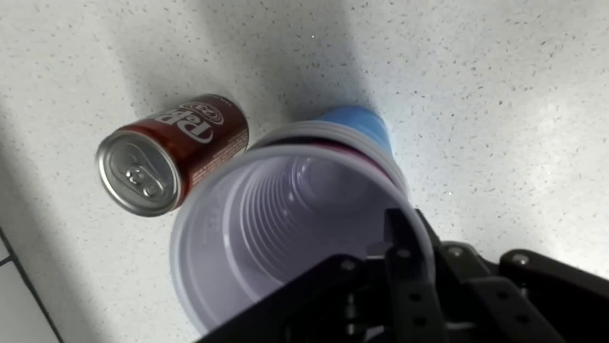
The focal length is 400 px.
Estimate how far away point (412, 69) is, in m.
0.284
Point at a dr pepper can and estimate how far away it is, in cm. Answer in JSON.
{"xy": [157, 155], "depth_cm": 23.0}
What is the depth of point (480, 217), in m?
0.315
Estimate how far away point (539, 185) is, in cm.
29.6
